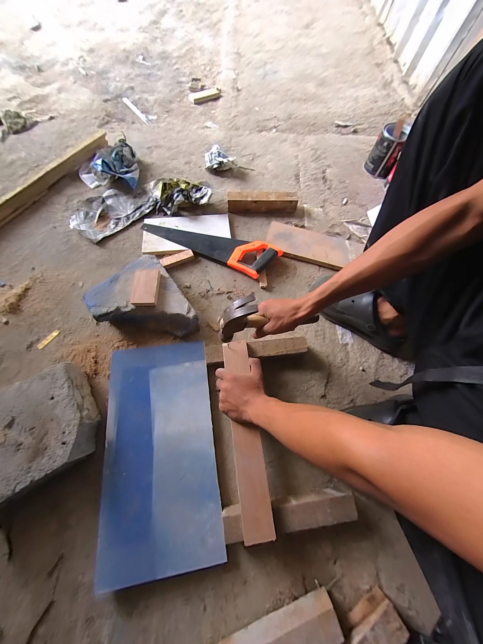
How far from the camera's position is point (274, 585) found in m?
0.387

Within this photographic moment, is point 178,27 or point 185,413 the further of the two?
point 178,27

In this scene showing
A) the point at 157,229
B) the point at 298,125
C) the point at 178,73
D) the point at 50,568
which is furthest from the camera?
the point at 178,73

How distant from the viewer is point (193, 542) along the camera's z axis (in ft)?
1.284

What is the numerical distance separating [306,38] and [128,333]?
2242 millimetres

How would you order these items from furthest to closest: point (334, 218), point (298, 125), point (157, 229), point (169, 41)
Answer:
point (169, 41) → point (298, 125) → point (334, 218) → point (157, 229)

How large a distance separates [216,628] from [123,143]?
126.2cm

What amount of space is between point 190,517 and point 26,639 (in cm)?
30.7

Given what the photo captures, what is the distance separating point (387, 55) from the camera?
1367mm

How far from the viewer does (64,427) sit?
410mm

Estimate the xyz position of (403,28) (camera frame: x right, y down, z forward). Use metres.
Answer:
(0.990, -1.784, 1.305)

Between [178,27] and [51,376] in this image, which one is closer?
[51,376]

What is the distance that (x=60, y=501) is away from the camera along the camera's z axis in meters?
0.423

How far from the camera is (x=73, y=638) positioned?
1.156 ft

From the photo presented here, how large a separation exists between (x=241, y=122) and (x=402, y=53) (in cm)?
123.5

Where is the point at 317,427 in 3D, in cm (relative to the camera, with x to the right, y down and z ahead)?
(8.4, 11.7, 23.7)

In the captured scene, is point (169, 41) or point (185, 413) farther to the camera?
point (169, 41)

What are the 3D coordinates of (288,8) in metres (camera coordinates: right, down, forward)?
(0.356, -2.354, 1.607)

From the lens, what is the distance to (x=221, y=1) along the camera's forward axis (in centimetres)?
148.3

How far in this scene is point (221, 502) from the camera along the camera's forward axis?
425 mm

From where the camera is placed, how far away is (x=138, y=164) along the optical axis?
78.9cm

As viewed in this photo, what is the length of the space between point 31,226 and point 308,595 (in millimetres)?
1139

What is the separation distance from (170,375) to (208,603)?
410 millimetres
